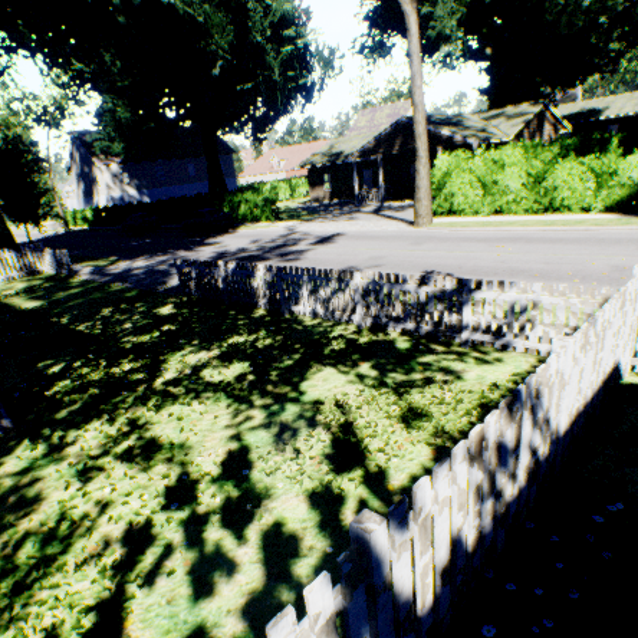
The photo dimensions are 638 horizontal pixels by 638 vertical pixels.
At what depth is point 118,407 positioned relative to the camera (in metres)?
7.82

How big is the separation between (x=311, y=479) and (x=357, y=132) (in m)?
82.9

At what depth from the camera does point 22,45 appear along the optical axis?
21.9 metres

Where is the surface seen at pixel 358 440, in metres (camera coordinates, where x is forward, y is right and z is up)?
(6.03, 0.53, -1.64)

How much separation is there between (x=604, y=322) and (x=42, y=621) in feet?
21.4

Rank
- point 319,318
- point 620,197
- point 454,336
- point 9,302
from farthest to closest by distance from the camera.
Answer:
point 620,197 → point 9,302 → point 319,318 → point 454,336

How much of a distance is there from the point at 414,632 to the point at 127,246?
33.6 metres

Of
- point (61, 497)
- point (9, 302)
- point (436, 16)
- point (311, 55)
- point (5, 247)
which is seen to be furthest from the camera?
point (311, 55)

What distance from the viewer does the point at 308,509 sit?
16.1 feet

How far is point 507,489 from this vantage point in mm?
3969

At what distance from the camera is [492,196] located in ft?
78.0

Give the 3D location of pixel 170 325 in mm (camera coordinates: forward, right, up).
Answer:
(12240, -3993, -209)

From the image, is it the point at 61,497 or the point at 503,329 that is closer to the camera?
the point at 61,497

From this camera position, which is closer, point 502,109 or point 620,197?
point 620,197

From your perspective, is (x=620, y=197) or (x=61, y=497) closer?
(x=61, y=497)

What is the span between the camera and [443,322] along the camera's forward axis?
9017mm

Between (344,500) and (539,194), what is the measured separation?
22078 millimetres

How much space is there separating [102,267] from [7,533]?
20675 mm

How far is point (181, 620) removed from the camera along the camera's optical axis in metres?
3.72

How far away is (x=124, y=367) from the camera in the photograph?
9777mm

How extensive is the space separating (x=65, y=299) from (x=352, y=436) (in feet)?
50.8

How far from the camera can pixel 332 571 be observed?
4.08 m

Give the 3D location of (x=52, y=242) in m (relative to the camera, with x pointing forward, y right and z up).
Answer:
(44.46, -25.73, 7.26)
